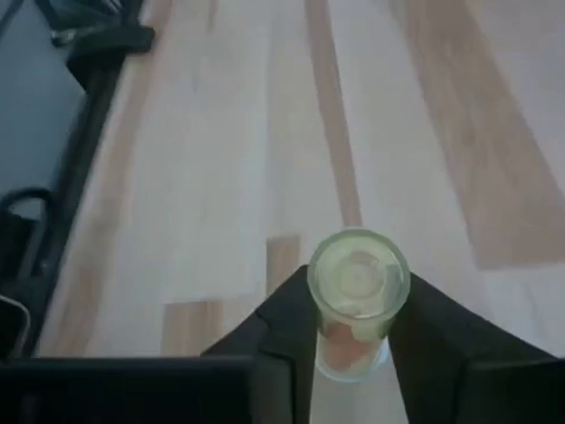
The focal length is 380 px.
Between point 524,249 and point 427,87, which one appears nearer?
point 524,249

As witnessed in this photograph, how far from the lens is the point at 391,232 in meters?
0.163

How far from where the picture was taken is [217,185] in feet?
0.636

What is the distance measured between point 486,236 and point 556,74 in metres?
0.114

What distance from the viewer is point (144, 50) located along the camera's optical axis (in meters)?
0.267

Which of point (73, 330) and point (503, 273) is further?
point (73, 330)

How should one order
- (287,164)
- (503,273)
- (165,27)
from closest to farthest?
(503,273) → (287,164) → (165,27)

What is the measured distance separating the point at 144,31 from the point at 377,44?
0.524 feet

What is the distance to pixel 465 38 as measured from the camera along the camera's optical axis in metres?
0.223

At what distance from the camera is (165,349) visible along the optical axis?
15.4 centimetres

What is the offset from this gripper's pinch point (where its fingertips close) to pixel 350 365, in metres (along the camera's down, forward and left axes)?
(0.027, 0.005, -0.001)

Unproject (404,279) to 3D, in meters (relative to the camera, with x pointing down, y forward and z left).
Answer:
(0.016, 0.087, -0.029)

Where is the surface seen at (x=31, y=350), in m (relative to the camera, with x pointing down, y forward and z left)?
(0.056, 0.161, 0.101)

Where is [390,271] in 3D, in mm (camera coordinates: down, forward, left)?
(14, 88, -26)

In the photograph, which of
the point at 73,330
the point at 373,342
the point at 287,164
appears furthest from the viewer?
the point at 287,164

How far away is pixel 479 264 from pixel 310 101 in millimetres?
125

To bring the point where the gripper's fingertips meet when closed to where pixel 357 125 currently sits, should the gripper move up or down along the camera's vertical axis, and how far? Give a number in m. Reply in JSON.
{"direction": "up", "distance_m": 0.065}

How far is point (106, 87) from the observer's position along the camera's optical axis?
0.253 metres

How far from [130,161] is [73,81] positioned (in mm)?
95

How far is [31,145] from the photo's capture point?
9.27 inches

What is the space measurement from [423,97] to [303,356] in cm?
17.8

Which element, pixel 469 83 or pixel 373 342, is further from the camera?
pixel 469 83

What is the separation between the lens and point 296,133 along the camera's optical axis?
204 millimetres

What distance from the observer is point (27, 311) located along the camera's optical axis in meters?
0.164

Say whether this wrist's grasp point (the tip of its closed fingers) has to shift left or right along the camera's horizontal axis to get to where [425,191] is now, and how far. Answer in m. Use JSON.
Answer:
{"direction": "right", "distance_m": 0.046}

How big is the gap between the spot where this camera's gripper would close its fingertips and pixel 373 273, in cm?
2.0
